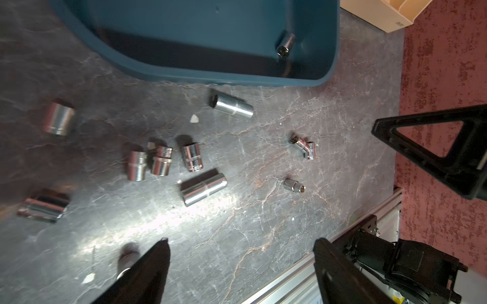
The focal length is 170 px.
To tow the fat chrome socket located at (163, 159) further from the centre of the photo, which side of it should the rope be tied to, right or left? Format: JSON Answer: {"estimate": "left"}
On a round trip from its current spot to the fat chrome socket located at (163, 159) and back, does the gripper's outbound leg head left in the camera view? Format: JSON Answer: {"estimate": "yes"}
